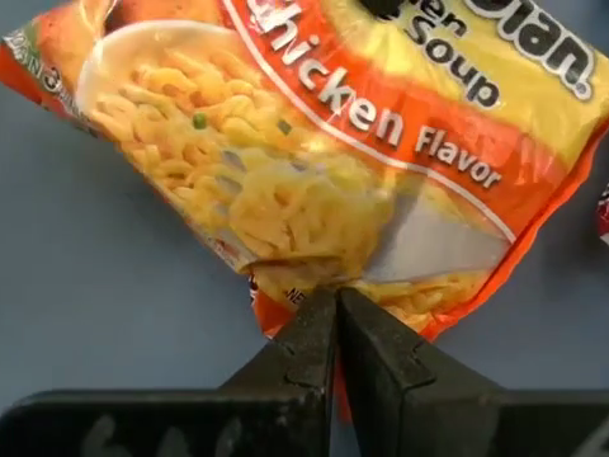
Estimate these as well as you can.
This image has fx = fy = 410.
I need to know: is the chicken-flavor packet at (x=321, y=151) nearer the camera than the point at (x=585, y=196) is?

yes

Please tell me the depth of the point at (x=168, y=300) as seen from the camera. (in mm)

111 millimeters

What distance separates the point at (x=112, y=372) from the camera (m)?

0.103 meters

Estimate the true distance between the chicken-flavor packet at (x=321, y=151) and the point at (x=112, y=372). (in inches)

3.0 inches

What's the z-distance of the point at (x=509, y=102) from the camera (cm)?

9.9 centimeters

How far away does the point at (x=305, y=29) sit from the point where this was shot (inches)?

3.8 inches

